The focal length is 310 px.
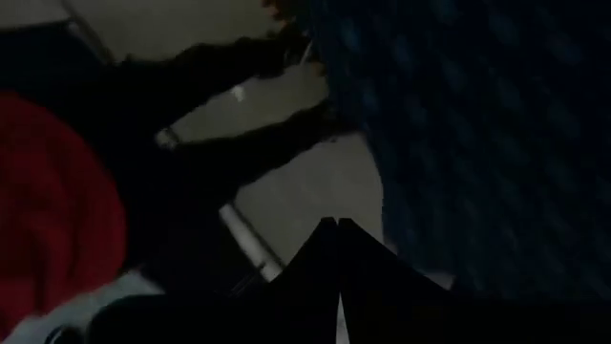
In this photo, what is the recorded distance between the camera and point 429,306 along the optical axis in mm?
42

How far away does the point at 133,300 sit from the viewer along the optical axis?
0.04 m
